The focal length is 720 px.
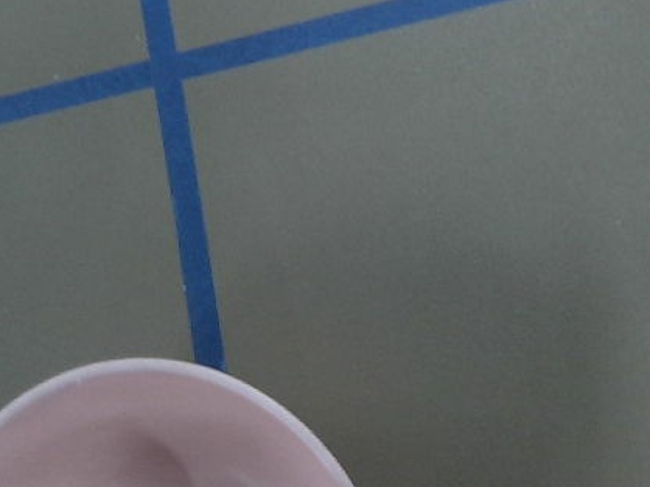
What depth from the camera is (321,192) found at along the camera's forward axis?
23.5 cm

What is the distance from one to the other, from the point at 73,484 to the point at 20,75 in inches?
5.63

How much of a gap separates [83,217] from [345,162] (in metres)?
0.092

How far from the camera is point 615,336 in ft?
0.719

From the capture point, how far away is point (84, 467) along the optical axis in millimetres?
207

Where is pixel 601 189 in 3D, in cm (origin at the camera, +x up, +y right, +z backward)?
(1.7, 8.5, -22.5)

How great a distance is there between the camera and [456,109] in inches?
9.17

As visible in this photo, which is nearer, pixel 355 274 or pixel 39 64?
pixel 355 274

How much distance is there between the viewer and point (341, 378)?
22.7 centimetres

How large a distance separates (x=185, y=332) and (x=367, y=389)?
62mm

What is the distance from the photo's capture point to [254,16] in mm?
244

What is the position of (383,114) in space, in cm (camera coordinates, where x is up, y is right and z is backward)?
(4.2, 1.9, -23.5)

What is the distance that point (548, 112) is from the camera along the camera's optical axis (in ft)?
0.753

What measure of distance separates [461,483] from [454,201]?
8.5cm

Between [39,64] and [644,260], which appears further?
[39,64]

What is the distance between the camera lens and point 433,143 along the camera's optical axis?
232 mm

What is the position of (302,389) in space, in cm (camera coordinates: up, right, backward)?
(-4.6, -0.7, -22.8)

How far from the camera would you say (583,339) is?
220mm

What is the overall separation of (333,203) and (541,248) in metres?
0.066

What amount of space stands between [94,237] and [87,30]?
0.075 metres

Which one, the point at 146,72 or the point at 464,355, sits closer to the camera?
the point at 464,355
